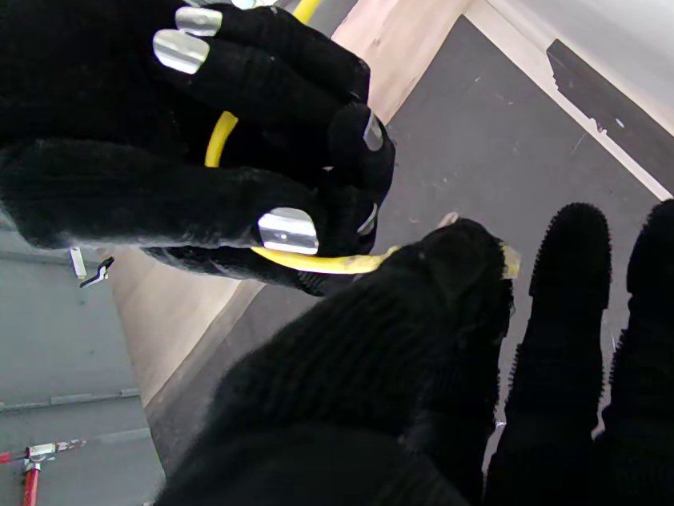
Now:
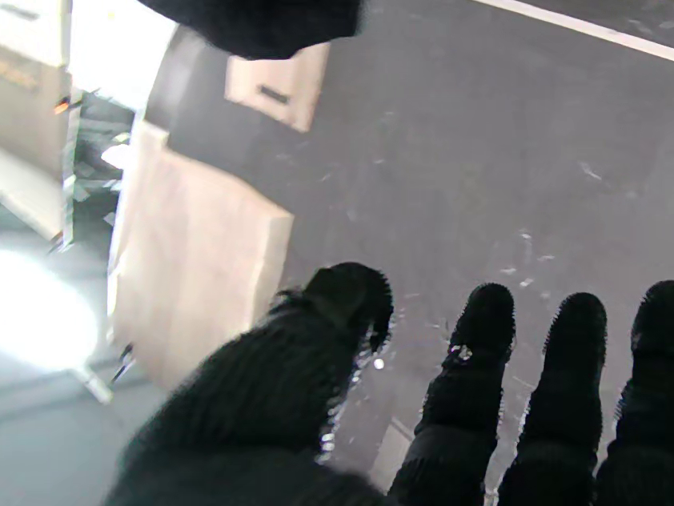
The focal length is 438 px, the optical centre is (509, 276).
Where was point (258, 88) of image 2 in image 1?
hidden
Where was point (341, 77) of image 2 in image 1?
[415, 125]
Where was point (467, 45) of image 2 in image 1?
[548, 159]
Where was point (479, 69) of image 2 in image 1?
[551, 189]
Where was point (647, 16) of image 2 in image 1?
out of view
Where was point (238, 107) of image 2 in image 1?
hidden
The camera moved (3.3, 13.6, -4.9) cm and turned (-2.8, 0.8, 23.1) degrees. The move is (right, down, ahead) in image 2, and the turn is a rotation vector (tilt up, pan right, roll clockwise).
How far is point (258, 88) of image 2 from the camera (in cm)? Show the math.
In image 1: hidden, so can't triangulate
Estimated depth ~ 80.8 cm
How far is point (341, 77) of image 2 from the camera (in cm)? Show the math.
In image 1: (415, 125)
Lens distortion: small
Without the rotation = (415, 125) rotated by (2.8, -0.8, -23.1) degrees = (350, 152)
Disparity in y = 152 - 77 = 75 px
Pixels from centre = 152 - 276 = -124 px
Depth = (focal length * move down - pixels from centre * move ahead) / disparity = (438 * 13.6 - (-124) * (-4.9)) / 75 = (5956.8 - 607.6) / 75 = 5349.2 / 75 = 71.3 cm
